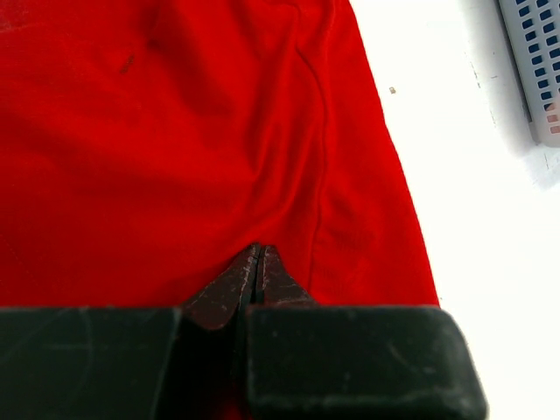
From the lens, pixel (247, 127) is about 15.0 centimetres away.
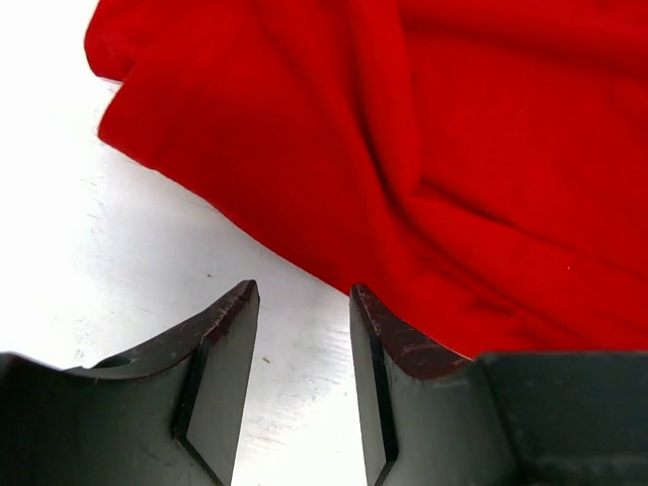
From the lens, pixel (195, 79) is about 15.2 centimetres away.
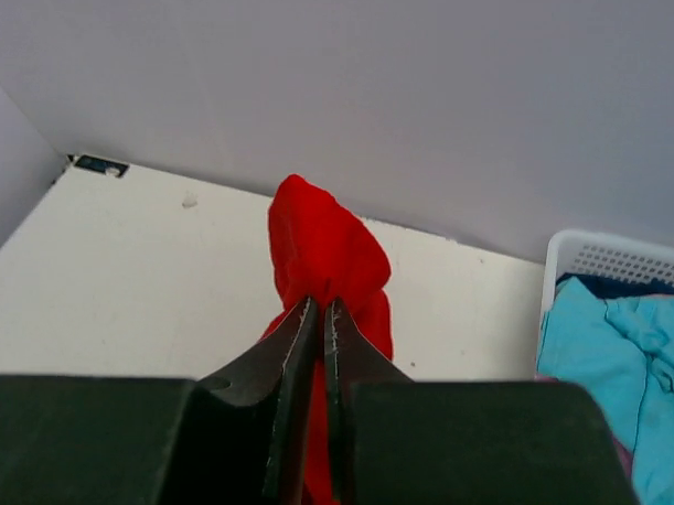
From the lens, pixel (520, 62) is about 43.3 centimetres away.
